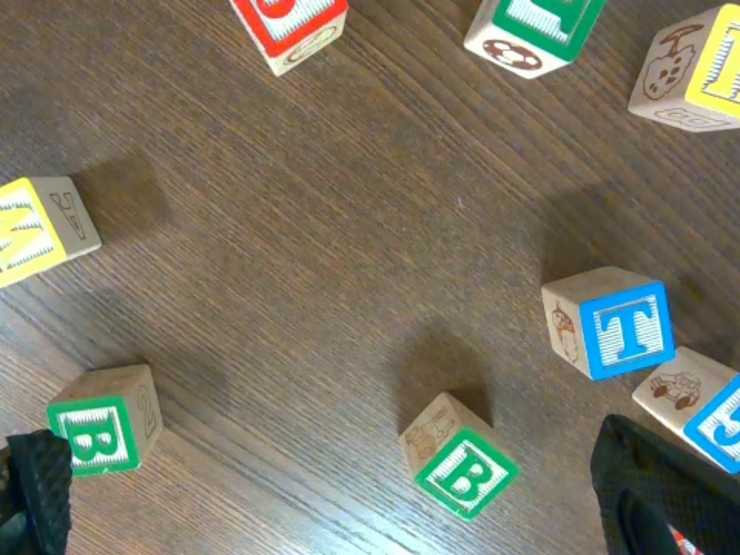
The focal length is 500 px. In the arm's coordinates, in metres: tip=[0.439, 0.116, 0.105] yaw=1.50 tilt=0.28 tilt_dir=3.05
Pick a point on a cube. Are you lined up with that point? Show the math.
Cube: pixel (26, 225)
Spot straight below the gripper: (313, 312)
Gap right in the image ≈ -0.096 m
Gap up in the image ≈ 0.037 m
Image right, in the arm's axes = (cos(yaw), sin(yaw)) = (cos(1.50), sin(1.50)) = (0.071, 0.997)
Image up, in the arm's axes = (-sin(yaw), cos(yaw)) = (-0.997, 0.071)
Move = gap right × image right + gap up × image up = -0.096 × (0.071, 0.997) + 0.037 × (-0.997, 0.071) = (-0.044, -0.093) m
Target = tip + move = (0.439, 0.116) + (-0.044, -0.093) = (0.395, 0.023) m
Length of the move = √((-0.044)² + (-0.093)²) = 0.103 m
Lined up (within 0.02 m)? 0.103 ≥ 0.02, so no
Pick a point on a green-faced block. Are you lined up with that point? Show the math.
Green-faced block: pixel (105, 413)
Spot straight below the gripper: (313, 312)
Gap right in the image ≈ -0.074 m
Gap up in the image ≈ -0.031 m
Image right, in the arm's axes = (cos(yaw), sin(yaw)) = (cos(1.50), sin(1.50)) = (0.071, 0.997)
Image up, in the arm's axes = (-sin(yaw), cos(yaw)) = (-0.997, 0.071)
Move = gap right × image right + gap up × image up = -0.074 × (0.071, 0.997) + (-0.031) × (-0.997, 0.071) = (0.026, -0.076) m
Target = tip + move = (0.439, 0.116) + (0.026, -0.076) = (0.465, 0.040) m
Length of the move = √(0.026² + (-0.076)²) = 0.080 m
Lined up (within 0.02 m)? 0.080 ≥ 0.02, so no
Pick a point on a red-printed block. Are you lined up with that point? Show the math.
Red-printed block: pixel (293, 25)
Spot straight below the gripper: (313, 312)
Gap right in the image ≈ -0.006 m
Gap up in the image ≈ 0.100 m
Image right, in the arm's axes = (cos(yaw), sin(yaw)) = (cos(1.50), sin(1.50)) = (0.071, 0.997)
Image up, in the arm's axes = (-sin(yaw), cos(yaw)) = (-0.997, 0.071)
Move = gap right × image right + gap up × image up = -0.006 × (0.071, 0.997) + 0.100 × (-0.997, 0.071) = (-0.100, 0.001) m
Target = tip + move = (0.439, 0.116) + (-0.100, 0.001) = (0.339, 0.117) m
Length of the move = √((-0.100)² + 0.001²) = 0.100 m
Lined up (within 0.02 m)? 0.100 ≥ 0.02, so no
